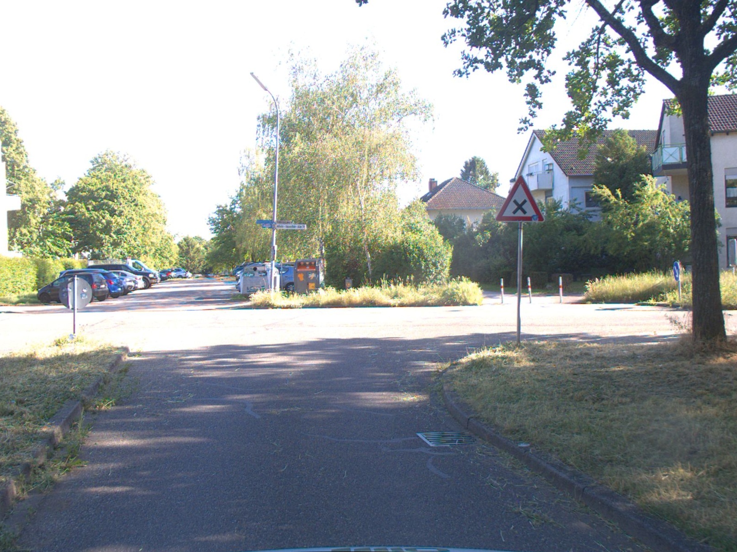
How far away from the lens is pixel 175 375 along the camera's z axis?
11080 mm

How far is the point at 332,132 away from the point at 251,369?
102ft

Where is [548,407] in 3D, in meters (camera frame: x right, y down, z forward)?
(1.77, 1.24, 7.39)

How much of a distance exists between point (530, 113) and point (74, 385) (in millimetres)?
8038

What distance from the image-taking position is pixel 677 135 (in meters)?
39.9

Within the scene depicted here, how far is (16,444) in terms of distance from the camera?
19.8 ft

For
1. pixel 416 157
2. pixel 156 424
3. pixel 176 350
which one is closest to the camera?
pixel 156 424

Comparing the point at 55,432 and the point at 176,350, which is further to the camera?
the point at 176,350

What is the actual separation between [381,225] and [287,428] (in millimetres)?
27313

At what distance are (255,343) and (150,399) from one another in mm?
6252

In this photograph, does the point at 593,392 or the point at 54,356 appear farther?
the point at 54,356

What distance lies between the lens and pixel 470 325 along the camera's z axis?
60.1 ft

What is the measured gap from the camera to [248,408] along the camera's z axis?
850 cm

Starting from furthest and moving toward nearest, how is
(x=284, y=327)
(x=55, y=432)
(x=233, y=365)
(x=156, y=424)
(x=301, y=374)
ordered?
(x=284, y=327)
(x=233, y=365)
(x=301, y=374)
(x=156, y=424)
(x=55, y=432)

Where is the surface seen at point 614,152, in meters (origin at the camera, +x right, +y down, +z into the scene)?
(16.04, -7.65, 48.79)

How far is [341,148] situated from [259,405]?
2763 centimetres

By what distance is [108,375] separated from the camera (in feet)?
33.7

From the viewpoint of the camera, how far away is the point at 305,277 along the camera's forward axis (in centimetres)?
3433

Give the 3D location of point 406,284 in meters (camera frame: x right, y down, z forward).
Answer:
(1.82, 0.38, 35.57)

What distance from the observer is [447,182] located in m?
74.4

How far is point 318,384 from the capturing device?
9.97 metres

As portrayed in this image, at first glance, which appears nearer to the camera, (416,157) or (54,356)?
(54,356)

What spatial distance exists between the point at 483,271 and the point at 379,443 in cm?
3857
